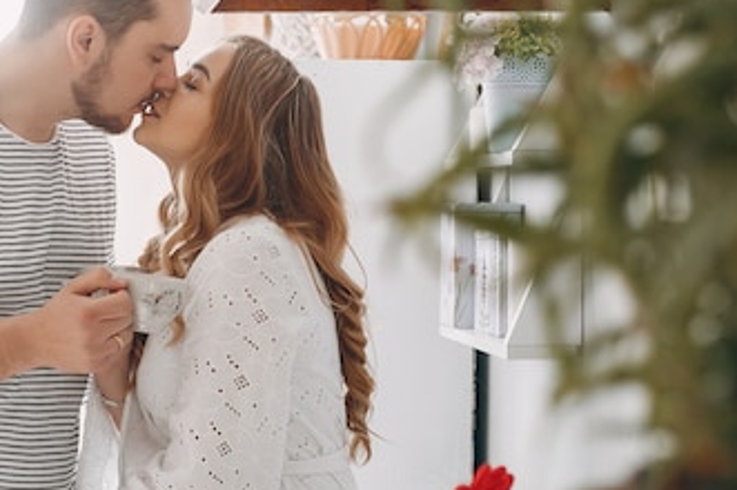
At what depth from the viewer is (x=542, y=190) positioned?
7.47 feet

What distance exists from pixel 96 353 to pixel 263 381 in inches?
8.1

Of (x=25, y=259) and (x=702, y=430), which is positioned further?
(x=25, y=259)

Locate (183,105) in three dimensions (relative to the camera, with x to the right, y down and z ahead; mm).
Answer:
(-255, -192, 1987)

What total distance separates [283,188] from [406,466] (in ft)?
2.85

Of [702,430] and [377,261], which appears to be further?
[377,261]

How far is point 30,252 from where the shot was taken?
1.89m

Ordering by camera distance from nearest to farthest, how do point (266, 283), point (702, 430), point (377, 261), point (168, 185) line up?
point (702, 430), point (266, 283), point (377, 261), point (168, 185)

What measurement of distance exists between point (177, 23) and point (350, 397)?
1.88 ft

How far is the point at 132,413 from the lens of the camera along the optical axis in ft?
6.21

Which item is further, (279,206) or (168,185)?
(168,185)

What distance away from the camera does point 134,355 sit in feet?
6.46

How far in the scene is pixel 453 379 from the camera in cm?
268

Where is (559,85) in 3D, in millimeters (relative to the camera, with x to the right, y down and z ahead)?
(61, -51, 461)

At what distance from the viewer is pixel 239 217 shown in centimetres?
187

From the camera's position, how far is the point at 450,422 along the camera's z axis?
2675 mm

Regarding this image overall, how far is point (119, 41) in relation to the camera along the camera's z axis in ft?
6.39

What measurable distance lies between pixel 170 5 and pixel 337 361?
1.78 feet

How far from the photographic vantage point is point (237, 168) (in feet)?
6.32

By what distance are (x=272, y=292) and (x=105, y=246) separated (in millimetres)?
381

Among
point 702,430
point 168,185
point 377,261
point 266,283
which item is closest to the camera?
point 702,430

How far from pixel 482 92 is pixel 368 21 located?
1.07ft

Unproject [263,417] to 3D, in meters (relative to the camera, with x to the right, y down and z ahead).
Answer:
(-0.13, 0.21, 1.72)
